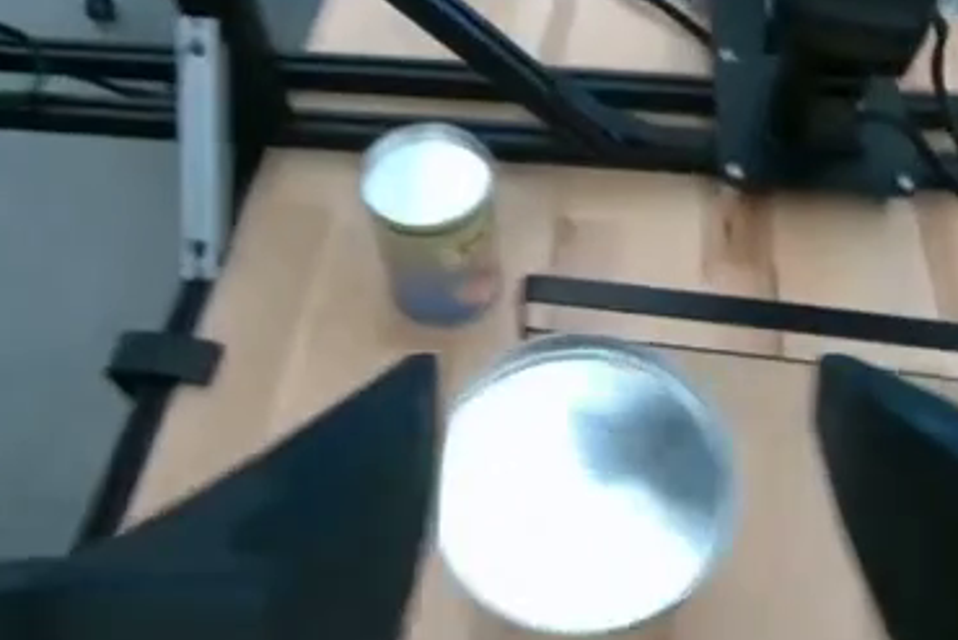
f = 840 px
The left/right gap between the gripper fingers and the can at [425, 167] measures 81 millimeters to the left.
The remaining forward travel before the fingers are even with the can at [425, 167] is 322 millimeters.
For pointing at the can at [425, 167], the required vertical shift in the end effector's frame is down.
